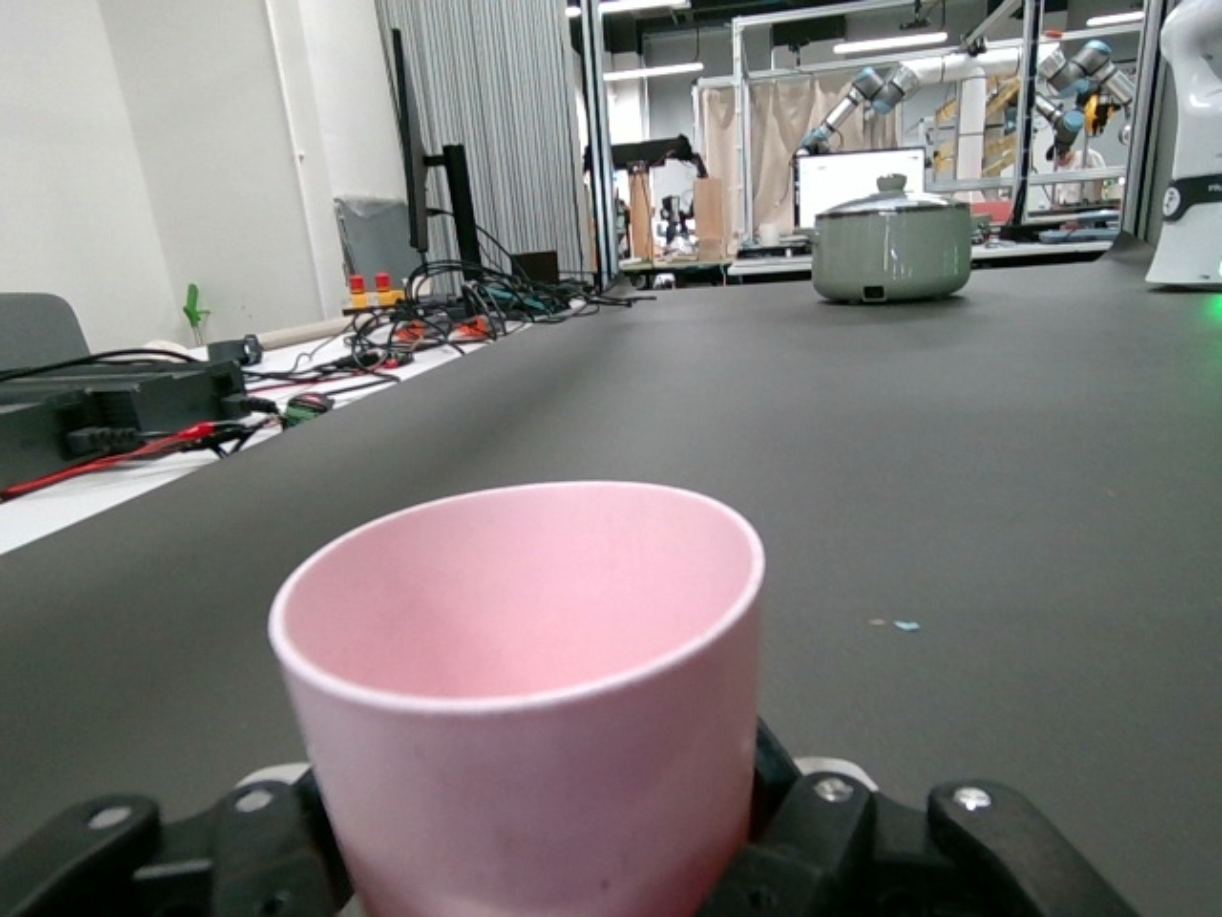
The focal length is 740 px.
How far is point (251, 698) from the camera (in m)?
0.23
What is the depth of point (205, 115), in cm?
252.9
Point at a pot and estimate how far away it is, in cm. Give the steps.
Position in the image: (888, 247)
Endpoints: (814, 242), (970, 235)
Size in the image = √((970 − 814)² + (242 − 235)²) = 156 px
True size ≈ 23.3 cm
Depth = focal length × true size ÷ size in the image = 740 × 23.3 ÷ 156 = 110.5 cm
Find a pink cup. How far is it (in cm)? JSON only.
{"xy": [520, 663], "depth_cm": 14.9}
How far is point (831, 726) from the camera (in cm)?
19.4
